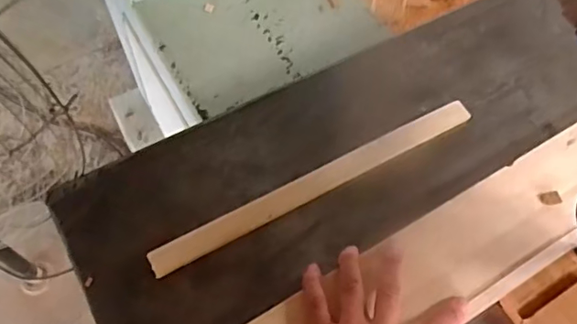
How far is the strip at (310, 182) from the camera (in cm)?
51.4
